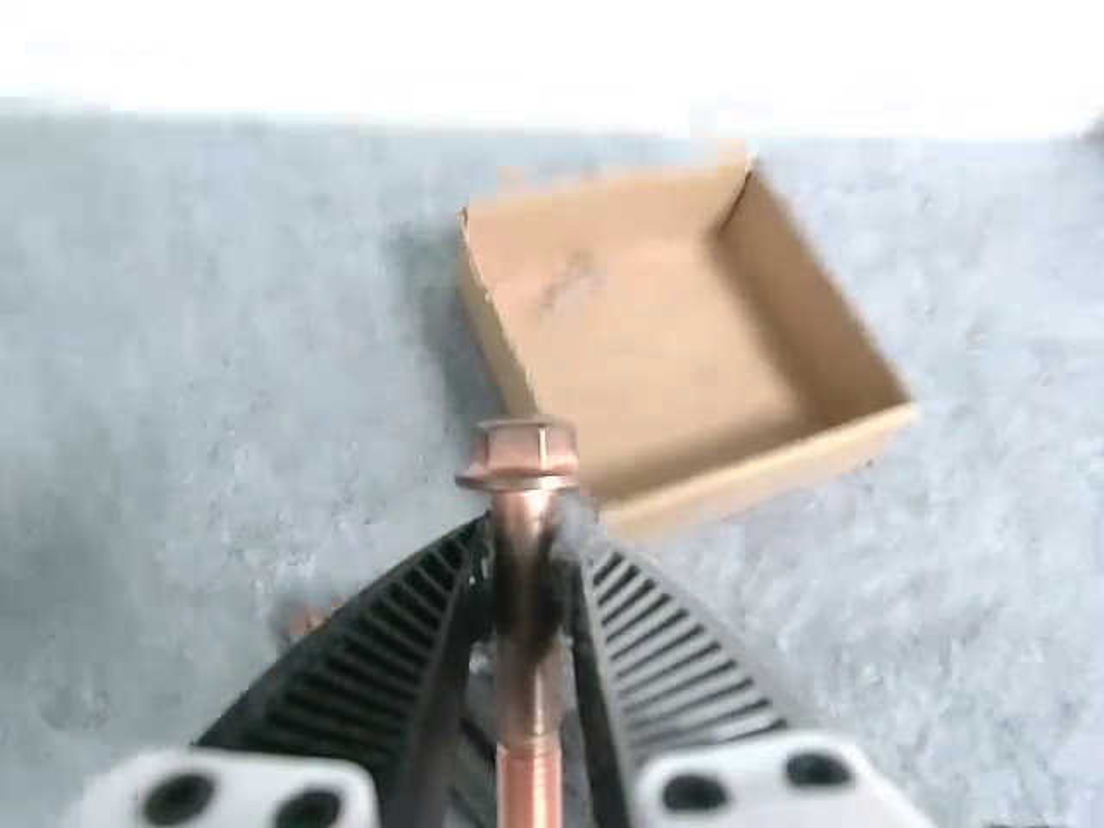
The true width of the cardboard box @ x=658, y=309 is 16.4cm.
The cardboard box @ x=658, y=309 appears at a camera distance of 39.8cm.
